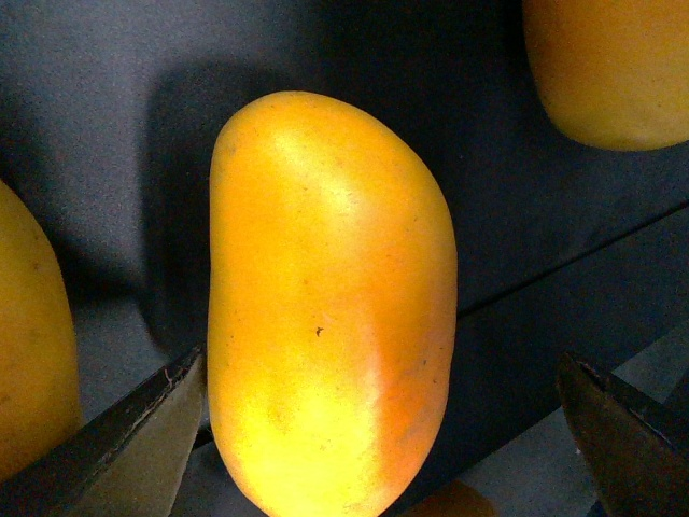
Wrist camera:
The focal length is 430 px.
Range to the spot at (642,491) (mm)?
75 millimetres
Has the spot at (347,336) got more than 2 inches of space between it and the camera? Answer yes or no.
yes
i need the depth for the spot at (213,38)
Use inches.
3.9 inches
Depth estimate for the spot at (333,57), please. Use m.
0.116 metres
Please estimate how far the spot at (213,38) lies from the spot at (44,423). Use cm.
8.7 centimetres
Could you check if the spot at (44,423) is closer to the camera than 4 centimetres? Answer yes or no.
no
